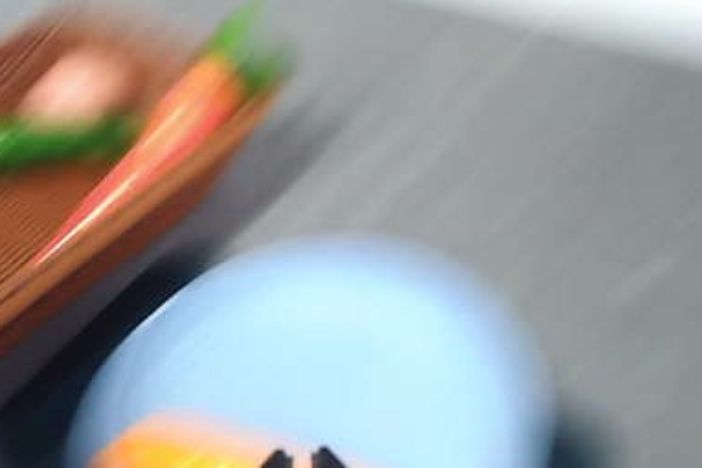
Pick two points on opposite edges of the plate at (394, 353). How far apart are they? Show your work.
Physical span ≈ 24.3 cm
Opposite edges: (76, 424), (547, 398)
Span in pixels = √((547 − 76)² + (424 − 398)²) = 472 px
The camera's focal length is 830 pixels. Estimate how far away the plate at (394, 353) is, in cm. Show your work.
Depth = focal length × physical span / span in pixels = 830 × 24.3 / 472 = 42.7 cm
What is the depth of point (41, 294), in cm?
41.0
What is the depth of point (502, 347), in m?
0.453
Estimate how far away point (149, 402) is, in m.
0.414
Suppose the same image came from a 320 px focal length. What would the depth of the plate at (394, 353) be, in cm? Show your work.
Depth = focal length × physical span / span in pixels = 320 × 24.3 / 472 = 16.5 cm
